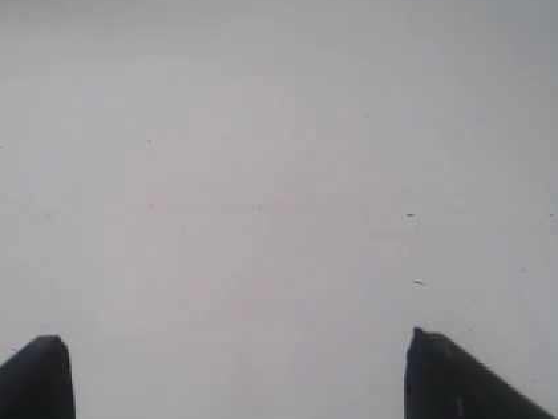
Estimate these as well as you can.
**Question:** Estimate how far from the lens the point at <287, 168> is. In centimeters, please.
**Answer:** 36.4 centimeters

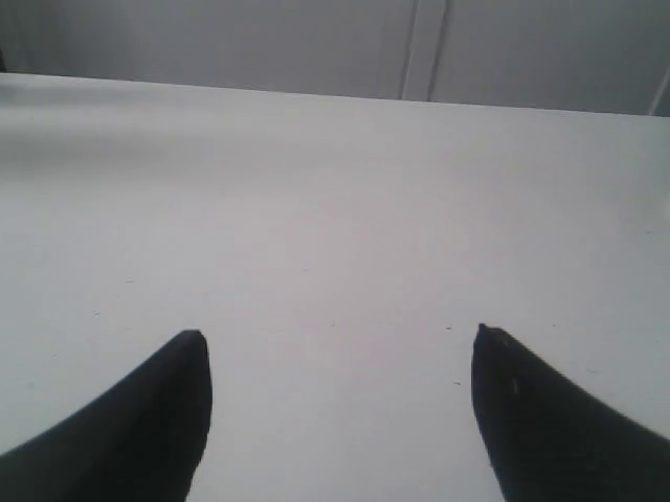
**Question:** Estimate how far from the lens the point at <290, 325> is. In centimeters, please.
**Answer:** 34.4 centimeters

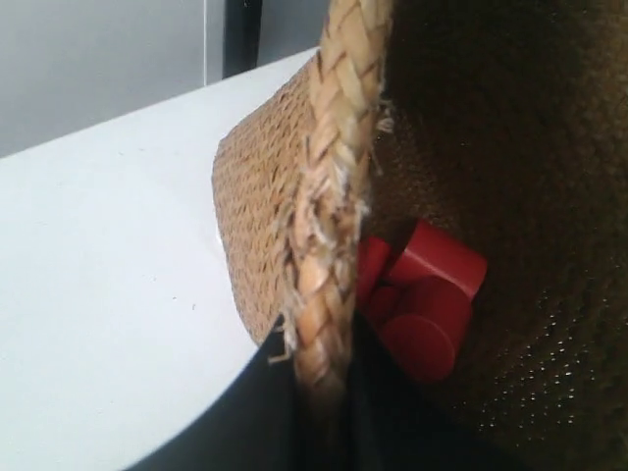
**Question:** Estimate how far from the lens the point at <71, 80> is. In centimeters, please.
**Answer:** 61.3 centimeters

